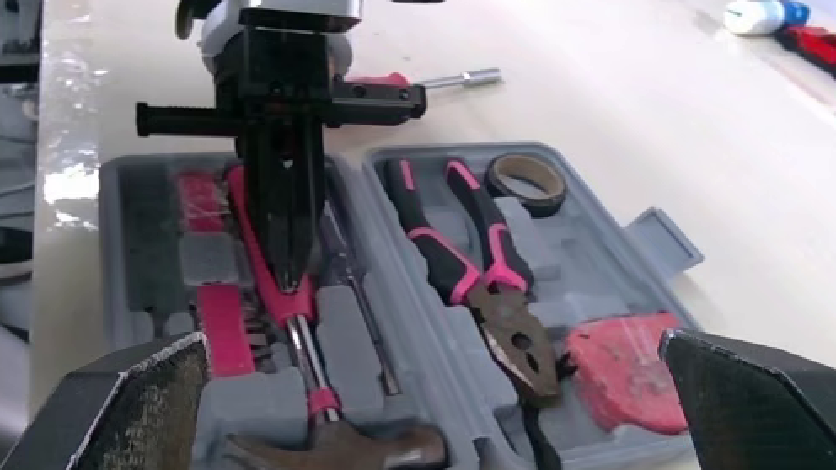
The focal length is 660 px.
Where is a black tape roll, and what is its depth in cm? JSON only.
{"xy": [523, 177], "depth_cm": 36.1}
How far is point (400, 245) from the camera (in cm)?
29.7
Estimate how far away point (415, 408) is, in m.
0.245
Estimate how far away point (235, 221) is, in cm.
29.8
